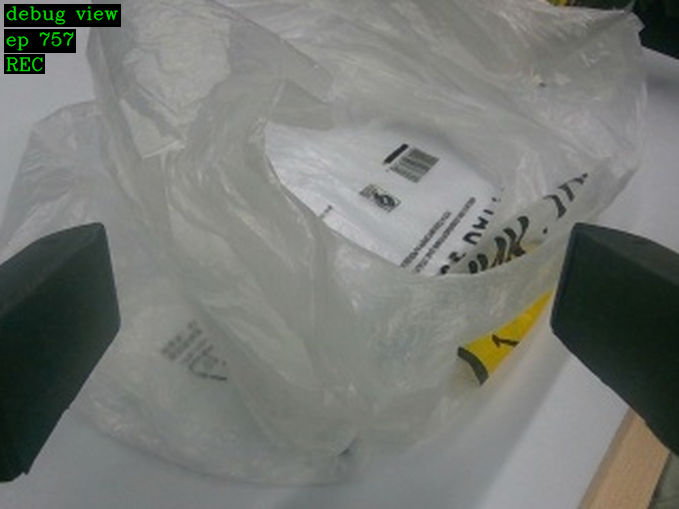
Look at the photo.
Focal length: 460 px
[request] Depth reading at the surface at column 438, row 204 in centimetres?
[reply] about 28.8 cm
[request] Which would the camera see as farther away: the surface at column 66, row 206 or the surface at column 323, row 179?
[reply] the surface at column 323, row 179
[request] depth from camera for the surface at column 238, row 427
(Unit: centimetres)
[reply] about 17.0 cm
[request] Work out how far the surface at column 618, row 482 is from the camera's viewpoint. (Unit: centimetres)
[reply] about 19.1 cm
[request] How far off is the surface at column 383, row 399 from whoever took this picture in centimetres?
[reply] about 10.9 cm
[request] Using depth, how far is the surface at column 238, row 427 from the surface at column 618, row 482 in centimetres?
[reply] about 15.2 cm
